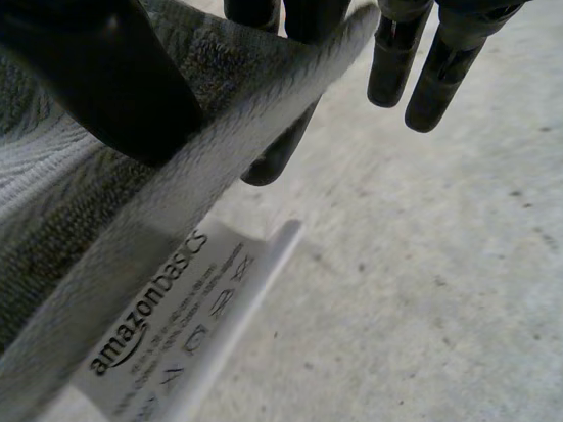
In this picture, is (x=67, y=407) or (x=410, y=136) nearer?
(x=67, y=407)

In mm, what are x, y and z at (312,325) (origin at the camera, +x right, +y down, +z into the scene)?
(41, 153, 539)

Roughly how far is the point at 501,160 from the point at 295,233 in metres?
0.34

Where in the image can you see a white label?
[185, 328]

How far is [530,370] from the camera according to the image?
52.4 cm

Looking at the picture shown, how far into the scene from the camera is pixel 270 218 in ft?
1.94

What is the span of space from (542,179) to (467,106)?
0.16m

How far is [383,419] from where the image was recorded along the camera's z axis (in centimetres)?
50.1

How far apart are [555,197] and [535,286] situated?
143 mm

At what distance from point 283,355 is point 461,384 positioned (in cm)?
23.0

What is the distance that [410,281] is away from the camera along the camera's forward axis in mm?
562

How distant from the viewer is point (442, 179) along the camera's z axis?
24.33 inches

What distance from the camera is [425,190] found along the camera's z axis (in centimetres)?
61.1

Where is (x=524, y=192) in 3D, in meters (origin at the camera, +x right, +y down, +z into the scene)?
(0.361, -0.027, 0.612)

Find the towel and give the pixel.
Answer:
(32, 226)

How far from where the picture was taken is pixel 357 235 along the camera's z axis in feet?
1.92

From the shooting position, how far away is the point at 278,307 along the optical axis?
21.50 inches

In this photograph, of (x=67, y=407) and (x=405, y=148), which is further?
(x=405, y=148)
